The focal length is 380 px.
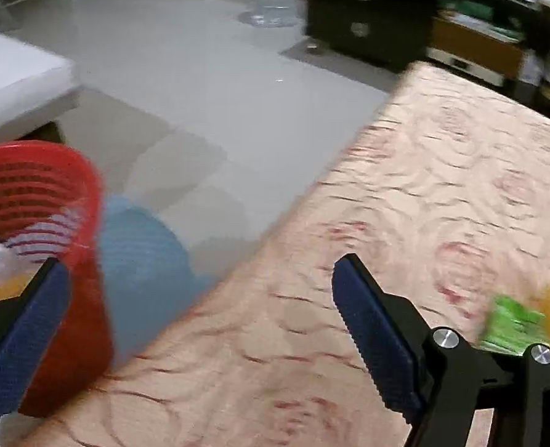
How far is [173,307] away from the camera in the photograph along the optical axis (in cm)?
35.9

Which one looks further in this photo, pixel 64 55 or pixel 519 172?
pixel 64 55

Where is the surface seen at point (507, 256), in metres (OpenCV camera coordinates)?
(0.203, 0.036, 0.284)

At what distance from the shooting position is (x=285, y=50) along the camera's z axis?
4.780ft

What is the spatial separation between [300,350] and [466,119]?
36.1cm

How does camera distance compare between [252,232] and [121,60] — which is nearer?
[252,232]

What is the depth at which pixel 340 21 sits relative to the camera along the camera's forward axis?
1253 millimetres

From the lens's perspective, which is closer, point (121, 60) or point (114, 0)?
point (121, 60)

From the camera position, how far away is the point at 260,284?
0.853ft

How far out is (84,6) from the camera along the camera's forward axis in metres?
2.029

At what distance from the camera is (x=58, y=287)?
93 mm

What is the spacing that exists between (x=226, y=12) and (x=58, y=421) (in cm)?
206.0

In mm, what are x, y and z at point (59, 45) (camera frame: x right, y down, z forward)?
(-1089, -898, 1558)

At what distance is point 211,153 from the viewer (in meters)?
0.995

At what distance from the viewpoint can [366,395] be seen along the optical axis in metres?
0.211

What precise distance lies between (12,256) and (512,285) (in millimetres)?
422

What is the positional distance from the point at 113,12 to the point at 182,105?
4.362ft
